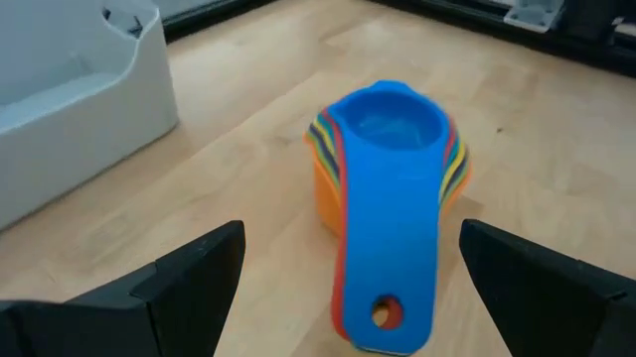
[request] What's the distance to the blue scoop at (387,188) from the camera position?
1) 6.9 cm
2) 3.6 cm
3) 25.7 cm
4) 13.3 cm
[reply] 4)
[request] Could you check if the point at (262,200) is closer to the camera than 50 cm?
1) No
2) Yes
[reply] 2)
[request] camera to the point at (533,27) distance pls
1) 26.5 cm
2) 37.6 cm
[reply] 2)
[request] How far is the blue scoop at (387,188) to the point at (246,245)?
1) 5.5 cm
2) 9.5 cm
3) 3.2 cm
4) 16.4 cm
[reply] 2)
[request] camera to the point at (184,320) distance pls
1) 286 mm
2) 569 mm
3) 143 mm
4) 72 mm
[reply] 4)
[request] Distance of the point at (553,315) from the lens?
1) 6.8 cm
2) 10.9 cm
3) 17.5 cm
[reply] 1)
